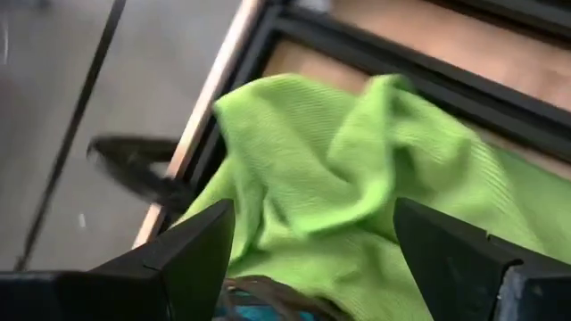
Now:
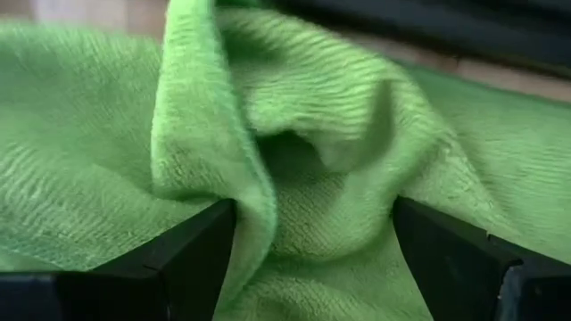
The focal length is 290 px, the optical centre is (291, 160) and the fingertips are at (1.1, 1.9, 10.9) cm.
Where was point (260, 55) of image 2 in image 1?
[404, 111]
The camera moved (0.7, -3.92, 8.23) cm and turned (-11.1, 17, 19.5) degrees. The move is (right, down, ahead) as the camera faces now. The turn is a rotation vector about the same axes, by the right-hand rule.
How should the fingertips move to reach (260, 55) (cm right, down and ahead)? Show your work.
In image 1: (404, 111)
Lens distortion: small, but there's too little parallax to triangulate reliably
Depth by eye ≈ 8.9 cm
Right of the camera = (x − centre x) × depth ÷ focal length = (260 − 291) × 8.9 ÷ 290 = -1.0 cm
Down from the camera = (y − centre y) × depth ÷ focal length = (55 − 160) × 8.9 ÷ 290 = -3.2 cm
From the fingertips = (right, down, depth) − fingertips = (-1.0, -3.2, 8.9) − (1.1, 1.9, 10.9) = (-2.1, -5.1, -2.0) cm
Would the fingertips close on that exact spot? no
